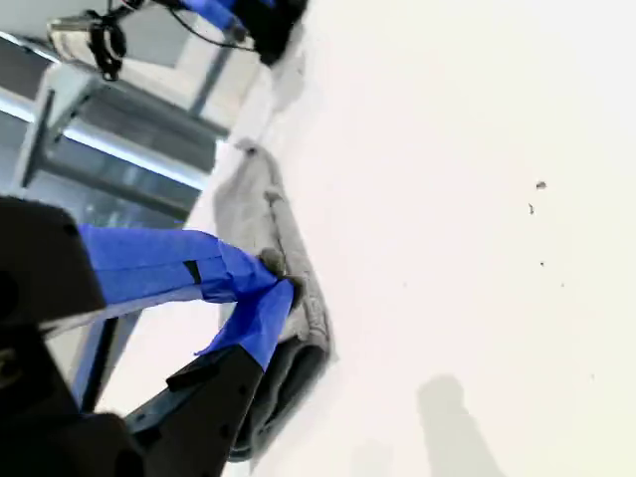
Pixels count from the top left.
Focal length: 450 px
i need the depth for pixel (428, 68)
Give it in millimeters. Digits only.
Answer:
281
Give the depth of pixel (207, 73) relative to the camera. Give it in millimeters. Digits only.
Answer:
3741
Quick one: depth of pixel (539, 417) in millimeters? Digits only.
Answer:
141
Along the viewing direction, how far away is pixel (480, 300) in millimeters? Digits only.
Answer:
178
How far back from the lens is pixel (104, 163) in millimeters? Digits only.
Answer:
3776
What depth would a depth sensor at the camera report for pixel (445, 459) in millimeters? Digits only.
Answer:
163
